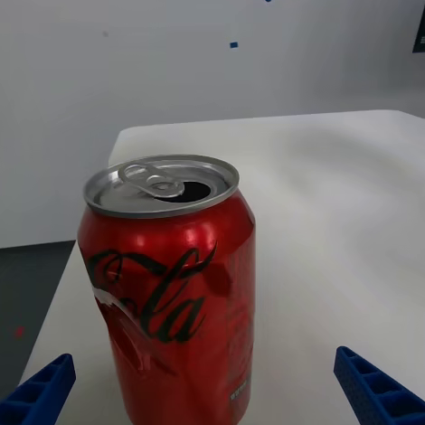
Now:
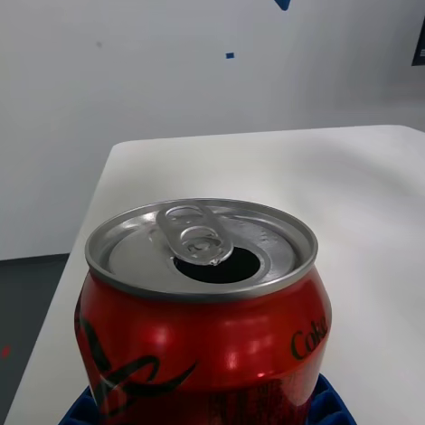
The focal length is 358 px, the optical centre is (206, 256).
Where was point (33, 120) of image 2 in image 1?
[41, 112]
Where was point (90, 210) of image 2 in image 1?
hidden
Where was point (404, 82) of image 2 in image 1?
[405, 71]
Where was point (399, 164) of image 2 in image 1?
[386, 144]
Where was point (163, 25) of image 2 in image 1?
[167, 17]
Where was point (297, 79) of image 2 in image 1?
[298, 68]
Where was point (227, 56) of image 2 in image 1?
[231, 45]
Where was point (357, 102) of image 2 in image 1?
[358, 91]
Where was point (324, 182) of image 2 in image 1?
[314, 160]
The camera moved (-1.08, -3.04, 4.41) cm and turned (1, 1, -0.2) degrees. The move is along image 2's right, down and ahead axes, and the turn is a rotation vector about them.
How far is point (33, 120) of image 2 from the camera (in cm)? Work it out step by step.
In image 1: (41, 112)
Lens distortion: small
Without the rotation = (41, 112) rotated by (-1, -1, 0.2) degrees = (35, 117)
Shift in y = 117 − 120 = -3 px, too small to triangulate
Estimated depth ≈ 149.1 cm
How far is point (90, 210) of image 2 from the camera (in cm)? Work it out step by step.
In image 1: hidden, so can't triangulate
Estimated depth ≈ 41.1 cm
